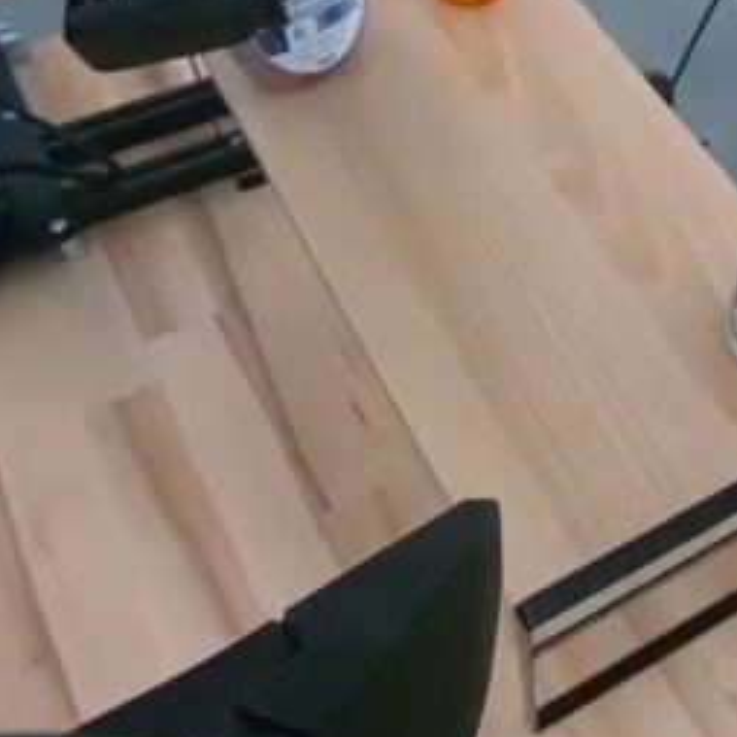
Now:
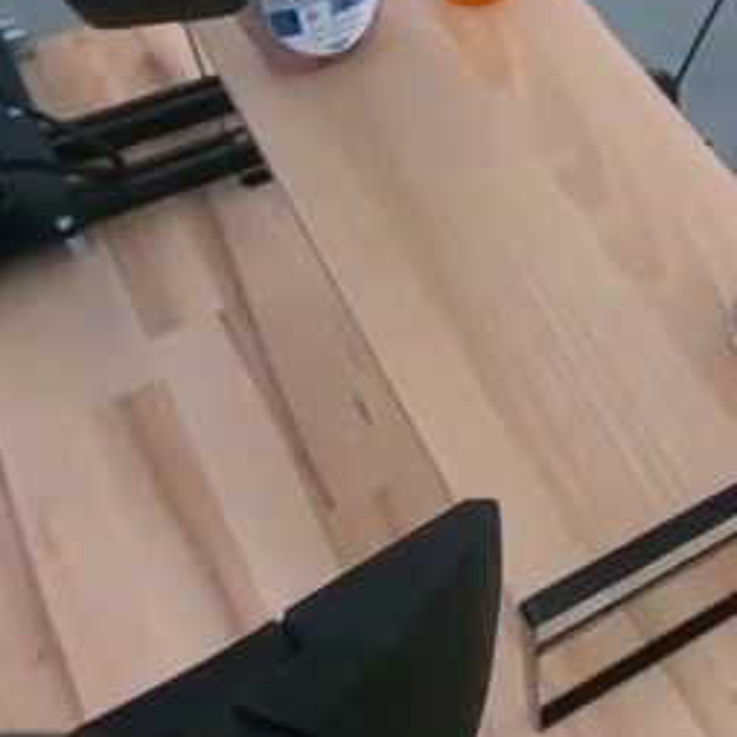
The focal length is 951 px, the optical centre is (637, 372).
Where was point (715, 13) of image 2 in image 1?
[710, 13]
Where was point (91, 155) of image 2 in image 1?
[85, 160]
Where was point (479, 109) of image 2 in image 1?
[473, 110]
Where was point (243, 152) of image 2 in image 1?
[238, 155]
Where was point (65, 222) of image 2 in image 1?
[60, 226]
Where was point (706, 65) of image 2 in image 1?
[702, 65]
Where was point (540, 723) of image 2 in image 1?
[536, 725]
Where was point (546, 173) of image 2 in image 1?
[541, 174]
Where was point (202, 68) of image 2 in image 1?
[197, 71]
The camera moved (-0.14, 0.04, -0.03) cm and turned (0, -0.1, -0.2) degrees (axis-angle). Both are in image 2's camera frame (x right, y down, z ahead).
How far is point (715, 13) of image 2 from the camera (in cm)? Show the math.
In image 1: (710, 13)
Lens distortion: small
Corrected for the turn = (710, 13) rotated by (0, 0.1, 0.2) degrees = (713, 13)
Parallax in x = 713 − 715 = -2 px, too small to triangulate
Estimated depth ≈ 207.6 cm
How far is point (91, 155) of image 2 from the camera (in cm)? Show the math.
In image 1: (85, 160)
Lens distortion: small
Corrected for the turn = (85, 160) rotated by (0, 0.1, 0.2) degrees = (88, 158)
Parallax in x = 88 − 91 = -3 px, too small to triangulate
Estimated depth ≈ 61.5 cm
